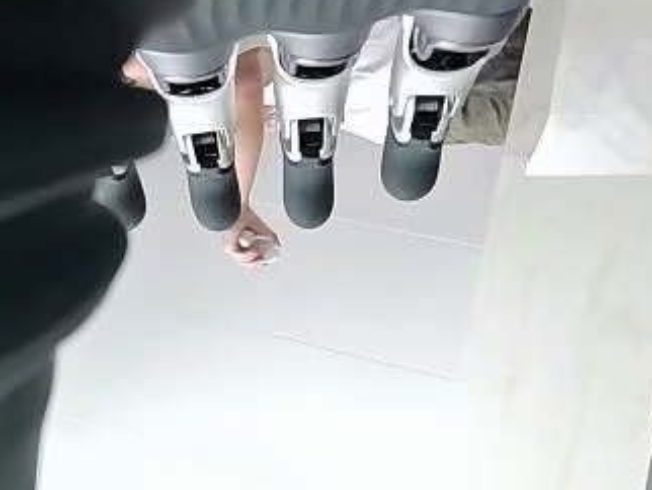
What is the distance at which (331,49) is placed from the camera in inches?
5.13

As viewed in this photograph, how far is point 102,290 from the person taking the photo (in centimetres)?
7.1

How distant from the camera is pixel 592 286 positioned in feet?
1.498

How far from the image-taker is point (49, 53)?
0.187ft

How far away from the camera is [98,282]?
0.071 m

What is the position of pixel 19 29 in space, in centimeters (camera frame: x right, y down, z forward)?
(-2.7, -1.9, 5.3)

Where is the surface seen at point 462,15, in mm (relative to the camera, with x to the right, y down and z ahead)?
(22, -38, 108)

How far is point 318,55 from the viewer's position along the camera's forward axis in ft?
0.438

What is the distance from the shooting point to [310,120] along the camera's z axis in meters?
0.161

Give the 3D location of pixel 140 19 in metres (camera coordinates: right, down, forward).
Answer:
(-0.021, -0.025, 0.068)

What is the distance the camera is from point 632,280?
39.7 cm

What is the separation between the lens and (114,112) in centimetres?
6.6
